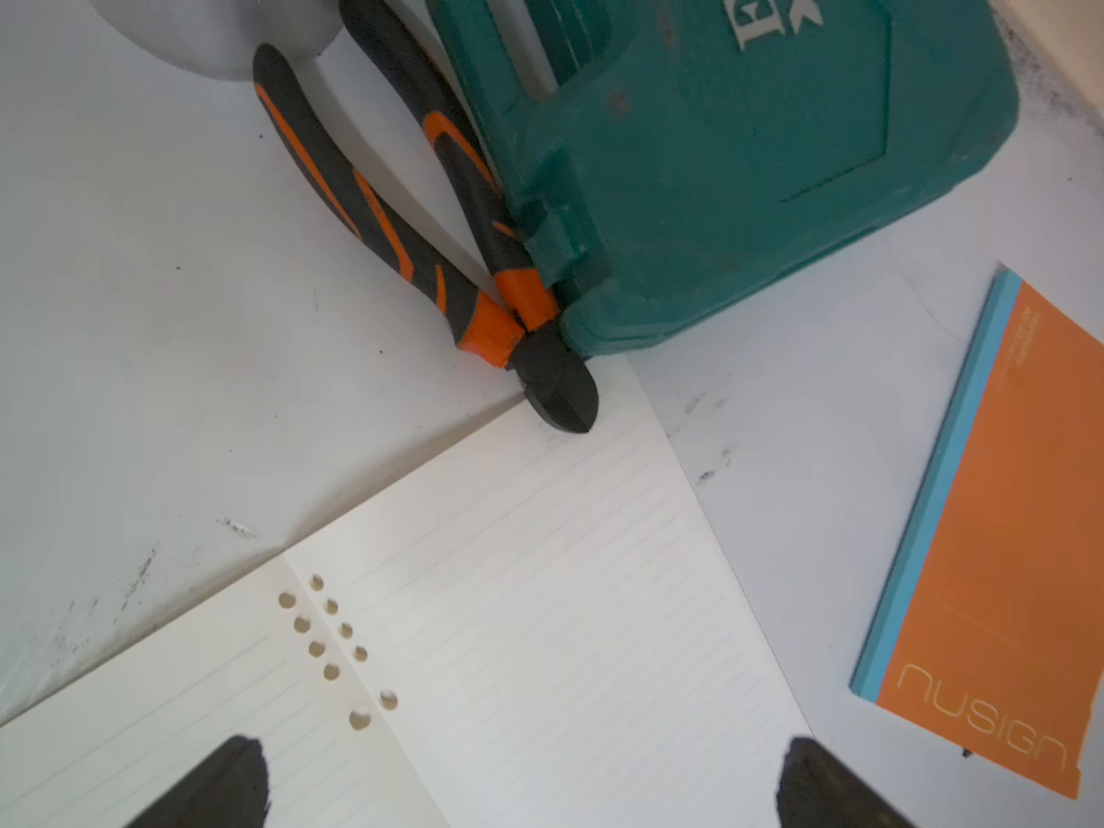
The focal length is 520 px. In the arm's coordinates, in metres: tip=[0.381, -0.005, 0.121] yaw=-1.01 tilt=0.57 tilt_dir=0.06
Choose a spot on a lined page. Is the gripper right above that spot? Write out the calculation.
Lined page: at (543, 611)
Spot straight below the gripper: (441, 617)
Error right in the picture ≈ 0.040 m
Error up in the picture ≈ 0.000 m
Picture right, in the arm's axes = (cos(yaw), sin(yaw)) = (cos(-1.01), sin(-1.01)) = (0.532, -0.847)
Picture up, in the arm's axes = (-sin(yaw), cos(yaw)) = (0.847, 0.532)
Move = error right * picture right + error up * picture up = 0.040 * (0.532, -0.847) + 0.000 * (0.847, 0.532) = (0.021, -0.034) m
Target = tip + move = (0.381, -0.005) + (0.021, -0.034) = (0.402, -0.039) m
Distance to move = sqrt(0.021^2 + (-0.034)^2) = 0.040 m
Lined up (within 0.02 m)? 0.040 >= 0.02, so no
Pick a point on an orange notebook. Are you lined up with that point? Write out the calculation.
Orange notebook: at (1028, 529)
Spot straight below the gripper: (441, 617)
Error right in the picture ≈ 0.297 m
Error up in the picture ≈ 0.022 m
Picture right, in the arm's axes = (cos(yaw), sin(yaw)) = (cos(-1.01), sin(-1.01)) = (0.532, -0.847)
Picture up, in the arm's axes = (-sin(yaw), cos(yaw)) = (0.847, 0.532)
Move = error right * picture right + error up * picture up = 0.297 * (0.532, -0.847) + 0.022 * (0.847, 0.532) = (0.177, -0.240) m
Target = tip + move = (0.381, -0.005) + (0.177, -0.240) = (0.558, -0.245) m
Distance to move = sqrt(0.177^2 + (-0.240)^2) = 0.298 m
Lined up (within 0.02 m)? 0.298 >= 0.02, so no
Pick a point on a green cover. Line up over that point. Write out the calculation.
Green cover: at (736, 131)
Spot straight below the gripper: (441, 617)
Error right in the picture ≈ 0.084 m
Error up in the picture ≈ 0.150 m
Picture right, in the arm's axes = (cos(yaw), sin(yaw)) = (cos(-1.01), sin(-1.01)) = (0.532, -0.847)
Picture up, in the arm's axes = (-sin(yaw), cos(yaw)) = (0.847, 0.532)
Move = error right * picture right + error up * picture up = 0.084 * (0.532, -0.847) + 0.150 * (0.847, 0.532) = (0.172, 0.009) m
Target = tip + move = (0.381, -0.005) + (0.172, 0.009) = (0.553, 0.004) m
Distance to move = sqrt(0.172^2 + 0.009^2) = 0.172 m
Lined up before moving (within 0.02 m)? 0.172 >= 0.02, so no
